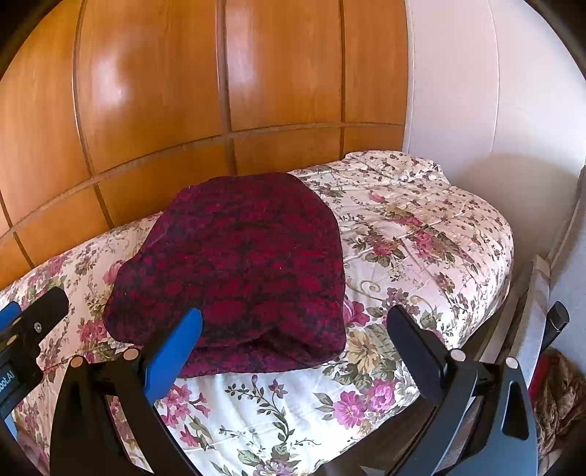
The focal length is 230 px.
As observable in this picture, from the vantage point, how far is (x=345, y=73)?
0.569 meters

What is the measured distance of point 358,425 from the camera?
0.160m

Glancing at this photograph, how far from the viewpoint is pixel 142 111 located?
38.6 centimetres

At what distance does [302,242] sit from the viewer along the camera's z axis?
196mm

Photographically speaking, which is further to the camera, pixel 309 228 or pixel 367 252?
pixel 367 252

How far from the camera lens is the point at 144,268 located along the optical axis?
172mm

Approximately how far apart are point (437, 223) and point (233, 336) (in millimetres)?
460

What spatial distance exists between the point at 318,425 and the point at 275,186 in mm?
267

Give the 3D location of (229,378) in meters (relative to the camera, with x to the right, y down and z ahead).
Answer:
(-0.060, 0.132, 0.187)

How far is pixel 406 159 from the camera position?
0.630 m

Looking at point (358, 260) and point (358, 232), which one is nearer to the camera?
point (358, 260)

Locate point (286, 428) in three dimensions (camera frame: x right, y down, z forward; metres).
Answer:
(-0.003, 0.166, 0.153)

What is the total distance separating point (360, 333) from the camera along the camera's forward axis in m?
0.229

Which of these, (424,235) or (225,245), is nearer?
(225,245)

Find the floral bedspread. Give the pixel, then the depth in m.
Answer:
(421, 234), 0.380 m

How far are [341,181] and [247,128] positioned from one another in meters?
0.295

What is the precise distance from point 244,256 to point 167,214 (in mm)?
128

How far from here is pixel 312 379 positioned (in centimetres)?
18.9
